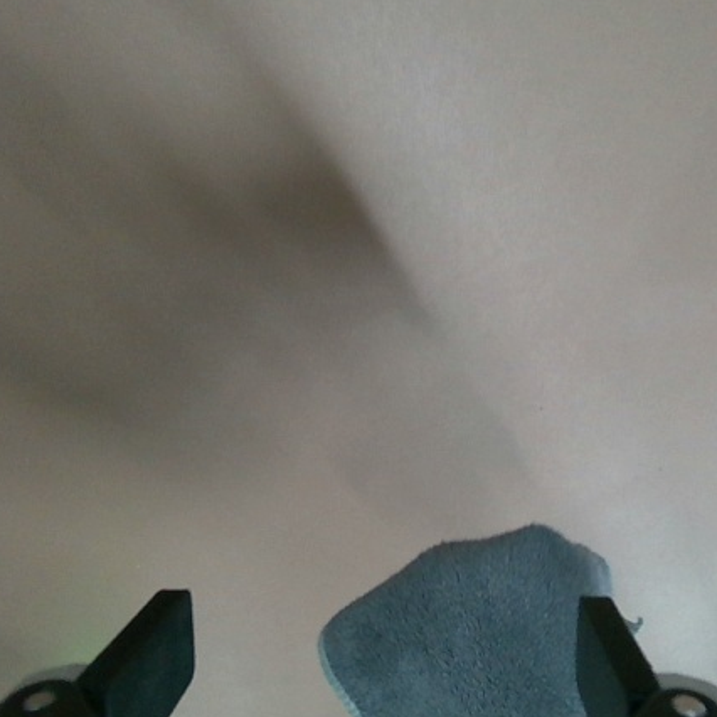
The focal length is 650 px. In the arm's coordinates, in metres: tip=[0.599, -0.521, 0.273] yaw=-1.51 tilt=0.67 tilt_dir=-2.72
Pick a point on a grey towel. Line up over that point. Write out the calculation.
Grey towel: pixel (450, 662)
Spot straight below the gripper: (274, 193)
Error right in the picture ≈ 0.022 m
Error up in the picture ≈ -0.059 m
Picture right, in the arm's axes = (cos(yaw), sin(yaw)) = (cos(-1.51), sin(-1.51)) = (0.061, -0.998)
Picture up, in the arm's axes = (-sin(yaw), cos(yaw)) = (0.998, 0.061)
Move = error right * picture right + error up * picture up = 0.022 * (0.061, -0.998) + (-0.059) * (0.998, 0.061) = (-0.058, -0.026) m
New position = tip + move = (0.599, -0.521) + (-0.058, -0.026) = (0.541, -0.547) m
Length of the move = sqrt((-0.058)^2 + (-0.026)^2) = 0.064 m
Lined up to begin with (within 0.02 m)? 0.064 >= 0.02, so no
